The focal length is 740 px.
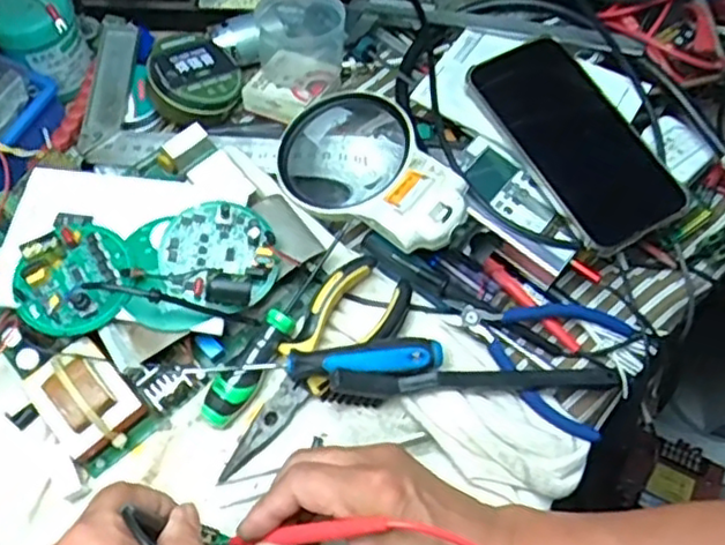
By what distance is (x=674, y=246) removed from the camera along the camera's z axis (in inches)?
20.06

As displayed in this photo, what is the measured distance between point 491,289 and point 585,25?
0.668 ft

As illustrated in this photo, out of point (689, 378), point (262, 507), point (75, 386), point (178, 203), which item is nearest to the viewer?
point (262, 507)

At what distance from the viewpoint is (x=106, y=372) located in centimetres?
43.9

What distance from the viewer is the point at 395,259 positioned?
0.482 m

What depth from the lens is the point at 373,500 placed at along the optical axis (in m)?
0.360

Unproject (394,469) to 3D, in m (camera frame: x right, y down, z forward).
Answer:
(0.016, 0.098, 0.371)

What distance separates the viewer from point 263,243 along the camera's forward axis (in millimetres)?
459

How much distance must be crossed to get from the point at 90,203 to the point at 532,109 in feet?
1.040

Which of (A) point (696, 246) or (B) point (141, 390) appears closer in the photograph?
(B) point (141, 390)

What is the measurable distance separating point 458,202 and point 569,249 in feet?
0.263

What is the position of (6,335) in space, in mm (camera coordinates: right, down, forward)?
(-212, 37, 443)

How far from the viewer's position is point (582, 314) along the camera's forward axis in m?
0.478

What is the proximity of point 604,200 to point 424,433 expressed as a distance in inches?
8.29

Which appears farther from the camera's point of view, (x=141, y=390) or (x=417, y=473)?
(x=141, y=390)

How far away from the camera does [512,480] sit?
0.432m

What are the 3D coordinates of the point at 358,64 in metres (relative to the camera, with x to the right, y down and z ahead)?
(-0.003, -0.159, 0.567)

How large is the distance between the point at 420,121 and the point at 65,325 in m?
0.277

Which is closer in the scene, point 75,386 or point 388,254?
point 75,386

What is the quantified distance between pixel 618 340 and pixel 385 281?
15.6 cm

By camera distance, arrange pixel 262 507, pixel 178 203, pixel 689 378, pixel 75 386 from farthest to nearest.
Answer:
pixel 689 378, pixel 178 203, pixel 75 386, pixel 262 507

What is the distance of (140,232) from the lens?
18.14 inches

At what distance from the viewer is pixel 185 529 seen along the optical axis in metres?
0.340
